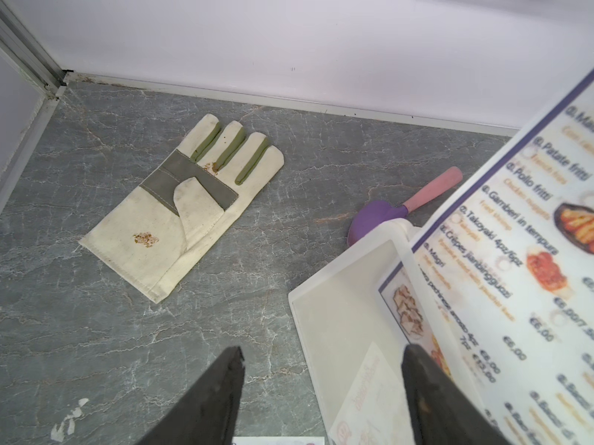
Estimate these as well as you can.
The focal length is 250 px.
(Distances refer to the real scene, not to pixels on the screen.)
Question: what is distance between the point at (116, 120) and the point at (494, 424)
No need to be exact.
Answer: About 21 inches.

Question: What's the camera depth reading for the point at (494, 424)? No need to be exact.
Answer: About 4 inches.

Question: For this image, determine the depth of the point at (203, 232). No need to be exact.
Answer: About 14 inches.

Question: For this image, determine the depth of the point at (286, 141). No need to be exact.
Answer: About 16 inches.

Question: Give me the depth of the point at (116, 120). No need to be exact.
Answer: About 16 inches.

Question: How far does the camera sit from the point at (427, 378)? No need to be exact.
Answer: About 3 inches.

